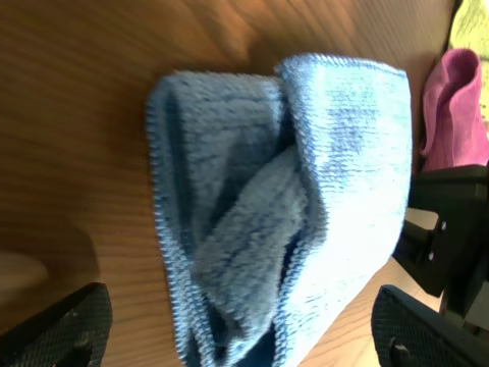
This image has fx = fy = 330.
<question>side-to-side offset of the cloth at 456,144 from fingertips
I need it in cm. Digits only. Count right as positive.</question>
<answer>25.0</answer>
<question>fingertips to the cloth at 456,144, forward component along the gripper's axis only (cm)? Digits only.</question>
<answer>28.8</answer>
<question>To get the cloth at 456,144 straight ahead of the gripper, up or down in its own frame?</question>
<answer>down</answer>
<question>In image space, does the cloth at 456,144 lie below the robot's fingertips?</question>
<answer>no</answer>
